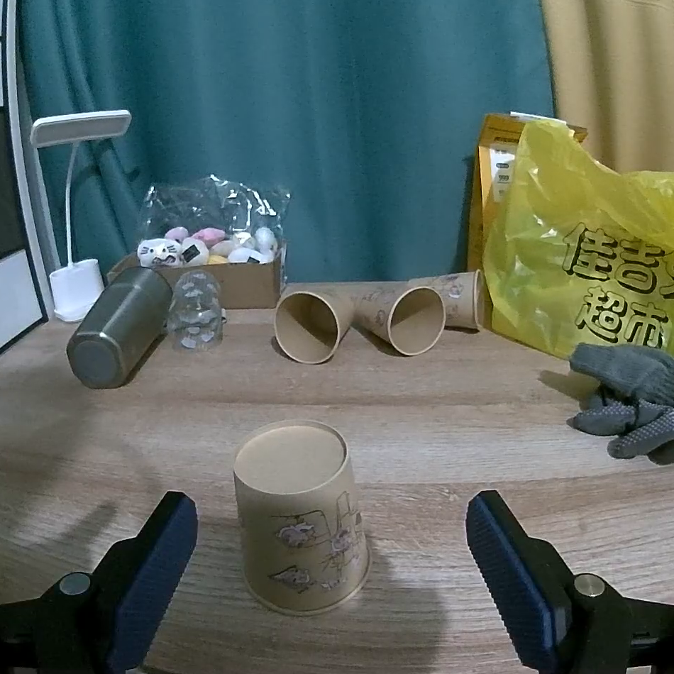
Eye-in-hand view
**Which side of the brown paper cup, left or right in the camera view, faces away from the lamp?**
right

**Counting sideways only, which of the steel flask or the brown paper cup sits farther from the right side of the frame?**
the steel flask

**With two side-by-side cameras at this spot, which would have the smaller pixel offset between views: the steel flask or the brown paper cup?**
the steel flask

**Would shoving the steel flask rightward bring it closer to the middle of the picture?**
yes

**Suppose the brown paper cup and the lamp traded spots. Would the brown paper cup then be farther from the camera than the lamp?**
yes

